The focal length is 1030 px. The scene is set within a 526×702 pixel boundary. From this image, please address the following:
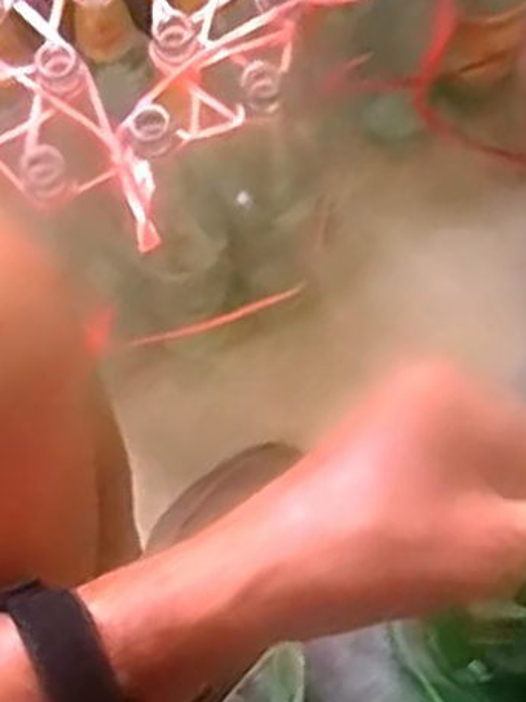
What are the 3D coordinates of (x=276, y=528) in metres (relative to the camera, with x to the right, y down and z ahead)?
(0.004, 0.055, 0.310)

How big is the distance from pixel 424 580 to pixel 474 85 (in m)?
0.683

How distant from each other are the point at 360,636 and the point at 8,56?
1.360 ft

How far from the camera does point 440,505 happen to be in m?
0.316

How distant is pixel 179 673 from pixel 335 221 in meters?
0.615

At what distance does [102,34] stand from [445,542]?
472mm

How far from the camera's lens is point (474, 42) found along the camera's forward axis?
0.820 meters

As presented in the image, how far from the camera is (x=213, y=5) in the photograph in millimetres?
649

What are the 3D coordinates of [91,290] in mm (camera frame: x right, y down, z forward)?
(-111, -37, 673)

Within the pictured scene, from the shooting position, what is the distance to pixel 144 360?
80.8 centimetres

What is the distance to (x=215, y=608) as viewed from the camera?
0.292 metres

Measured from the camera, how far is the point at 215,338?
0.824 meters

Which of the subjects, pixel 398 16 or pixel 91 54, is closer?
pixel 91 54

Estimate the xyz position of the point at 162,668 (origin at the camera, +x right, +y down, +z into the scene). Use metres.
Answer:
(-0.029, 0.093, 0.290)

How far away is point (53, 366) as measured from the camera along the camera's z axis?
313 mm

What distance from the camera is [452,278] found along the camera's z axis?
86.9cm

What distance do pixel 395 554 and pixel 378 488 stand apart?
2.2 centimetres

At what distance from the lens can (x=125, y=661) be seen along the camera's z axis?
11.20 inches

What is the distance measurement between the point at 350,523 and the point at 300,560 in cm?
2.0
